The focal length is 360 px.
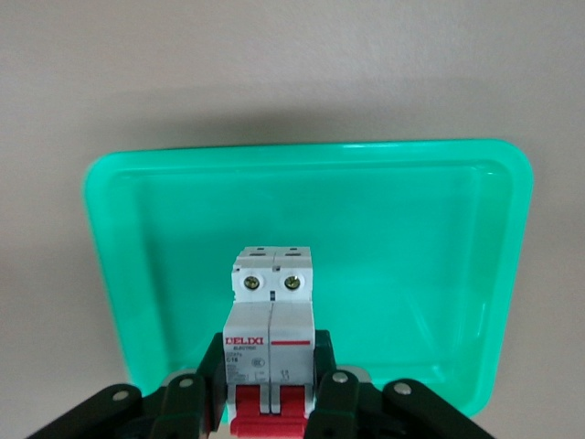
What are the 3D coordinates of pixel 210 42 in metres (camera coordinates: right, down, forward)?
(-0.060, -0.128, 0.253)

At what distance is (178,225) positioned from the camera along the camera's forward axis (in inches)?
11.93

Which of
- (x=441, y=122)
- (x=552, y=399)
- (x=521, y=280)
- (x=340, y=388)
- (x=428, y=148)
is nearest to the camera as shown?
(x=340, y=388)

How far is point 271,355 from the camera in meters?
0.137

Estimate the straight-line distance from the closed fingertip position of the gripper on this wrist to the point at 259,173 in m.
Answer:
0.156

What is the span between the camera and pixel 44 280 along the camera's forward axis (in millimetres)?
327

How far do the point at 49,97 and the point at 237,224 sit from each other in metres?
0.174

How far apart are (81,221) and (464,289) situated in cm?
34.2

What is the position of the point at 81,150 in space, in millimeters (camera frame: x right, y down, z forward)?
(-172, -57, 284)

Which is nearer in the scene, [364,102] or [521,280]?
[364,102]

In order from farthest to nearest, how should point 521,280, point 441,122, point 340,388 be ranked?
point 521,280
point 441,122
point 340,388

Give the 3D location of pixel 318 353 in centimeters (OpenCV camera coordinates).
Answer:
(0.9, 5.1, 13.6)

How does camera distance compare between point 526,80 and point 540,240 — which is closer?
point 526,80

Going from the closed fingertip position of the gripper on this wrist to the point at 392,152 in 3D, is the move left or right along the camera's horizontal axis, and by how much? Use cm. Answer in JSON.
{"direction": "right", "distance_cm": 7.9}

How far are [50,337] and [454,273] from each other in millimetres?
393

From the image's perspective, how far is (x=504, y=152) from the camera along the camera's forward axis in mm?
244

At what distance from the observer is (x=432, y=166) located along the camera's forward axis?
10.90 inches

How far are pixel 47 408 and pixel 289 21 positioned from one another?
45.8 cm

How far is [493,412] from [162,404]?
0.384 m

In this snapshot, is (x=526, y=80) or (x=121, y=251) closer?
(x=526, y=80)

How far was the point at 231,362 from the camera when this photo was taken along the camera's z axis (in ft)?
0.451

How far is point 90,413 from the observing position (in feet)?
0.324

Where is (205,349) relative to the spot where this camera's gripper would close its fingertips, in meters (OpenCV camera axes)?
(-0.078, 0.067, 0.184)

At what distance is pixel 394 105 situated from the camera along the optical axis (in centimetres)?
26.3

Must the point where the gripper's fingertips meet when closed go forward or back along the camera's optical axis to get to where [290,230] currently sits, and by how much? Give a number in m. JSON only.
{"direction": "forward", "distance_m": 0.137}

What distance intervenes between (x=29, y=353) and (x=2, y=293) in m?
0.072

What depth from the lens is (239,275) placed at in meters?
0.154
